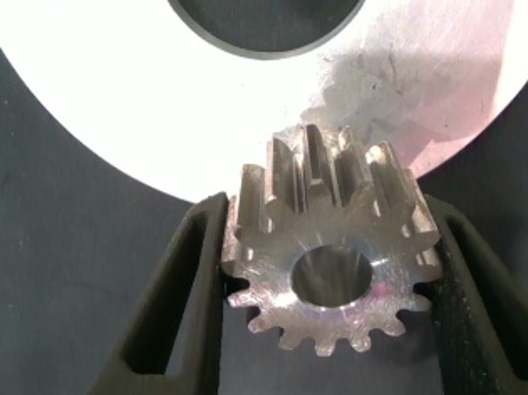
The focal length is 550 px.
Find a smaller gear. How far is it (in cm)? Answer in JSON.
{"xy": [331, 230], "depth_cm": 9.9}
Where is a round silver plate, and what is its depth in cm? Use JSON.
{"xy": [173, 102], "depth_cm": 14.0}
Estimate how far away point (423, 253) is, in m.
0.106
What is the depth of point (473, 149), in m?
0.148
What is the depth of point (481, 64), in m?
0.130
